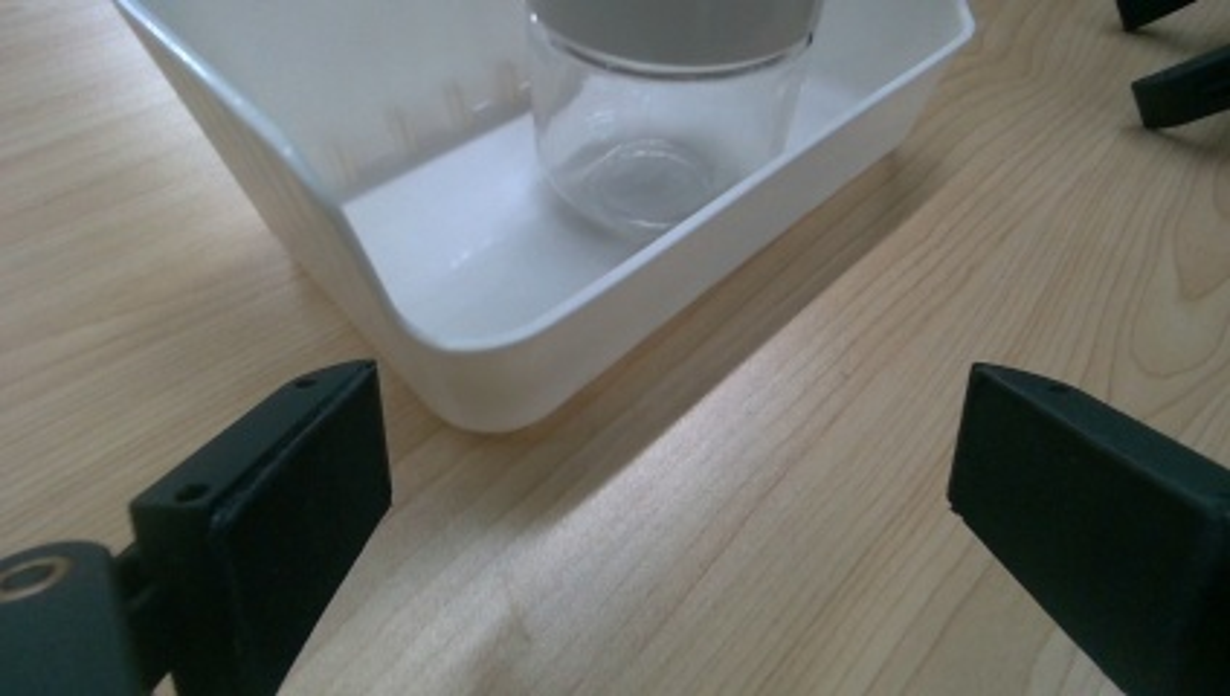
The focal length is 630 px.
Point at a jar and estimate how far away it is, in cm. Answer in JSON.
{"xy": [659, 131], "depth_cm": 16.2}
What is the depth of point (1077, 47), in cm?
30.9
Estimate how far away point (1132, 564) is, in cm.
6.6
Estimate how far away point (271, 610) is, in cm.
6.5
